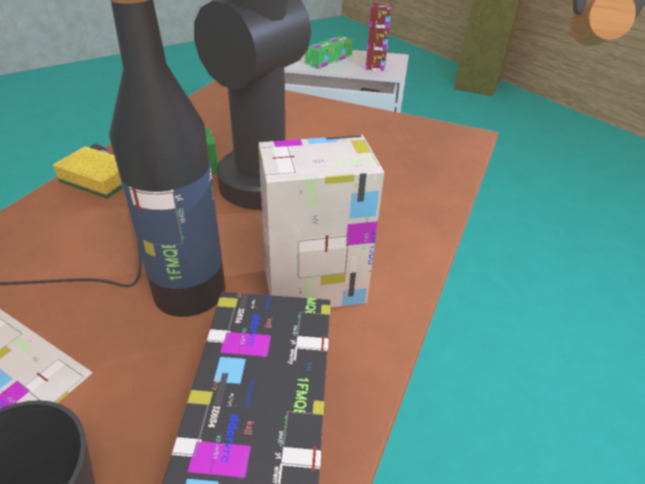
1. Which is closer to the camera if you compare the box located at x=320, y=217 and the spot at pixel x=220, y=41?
The box located at x=320, y=217, it seems.
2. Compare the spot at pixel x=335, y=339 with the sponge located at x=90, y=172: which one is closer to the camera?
The spot at pixel x=335, y=339 is nearer.
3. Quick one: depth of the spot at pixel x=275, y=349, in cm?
Around 37.9 centimetres.
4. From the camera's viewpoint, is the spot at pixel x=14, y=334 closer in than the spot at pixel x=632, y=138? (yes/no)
yes
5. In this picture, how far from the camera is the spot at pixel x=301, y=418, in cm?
I'd say 33.4 centimetres.
